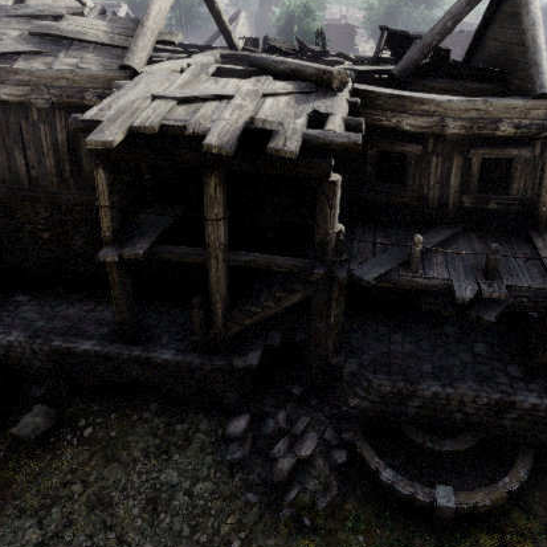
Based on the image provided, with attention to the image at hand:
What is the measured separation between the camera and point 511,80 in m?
10.1

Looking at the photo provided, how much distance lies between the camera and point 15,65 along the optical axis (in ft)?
34.8

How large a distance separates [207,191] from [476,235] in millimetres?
6332

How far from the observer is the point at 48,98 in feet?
34.6

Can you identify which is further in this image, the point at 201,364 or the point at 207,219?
the point at 201,364

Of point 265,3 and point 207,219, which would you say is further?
point 265,3

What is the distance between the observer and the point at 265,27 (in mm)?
48847

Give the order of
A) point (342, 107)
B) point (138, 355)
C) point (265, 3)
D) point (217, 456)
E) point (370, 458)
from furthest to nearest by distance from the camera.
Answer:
point (265, 3)
point (138, 355)
point (217, 456)
point (370, 458)
point (342, 107)

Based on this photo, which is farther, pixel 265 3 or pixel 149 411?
pixel 265 3

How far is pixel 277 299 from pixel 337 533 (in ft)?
15.4

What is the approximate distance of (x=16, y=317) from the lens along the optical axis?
1213 centimetres

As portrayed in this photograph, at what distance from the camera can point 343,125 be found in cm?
783

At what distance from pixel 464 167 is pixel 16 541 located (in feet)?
38.9

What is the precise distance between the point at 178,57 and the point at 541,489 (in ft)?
49.7

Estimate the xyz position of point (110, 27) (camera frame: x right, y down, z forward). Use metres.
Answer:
(-3.98, -6.17, 10.97)

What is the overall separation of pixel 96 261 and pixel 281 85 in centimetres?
732

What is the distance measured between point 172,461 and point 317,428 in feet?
10.5

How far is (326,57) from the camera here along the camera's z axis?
49.8 feet

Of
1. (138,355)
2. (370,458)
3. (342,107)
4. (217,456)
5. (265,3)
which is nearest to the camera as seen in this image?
(342,107)

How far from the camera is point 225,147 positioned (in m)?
6.99

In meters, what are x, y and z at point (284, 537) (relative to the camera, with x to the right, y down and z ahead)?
(0.26, 5.03, 8.34)

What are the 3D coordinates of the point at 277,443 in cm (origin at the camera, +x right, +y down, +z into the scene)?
(15, 362, 930)

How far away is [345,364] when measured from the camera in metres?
9.66
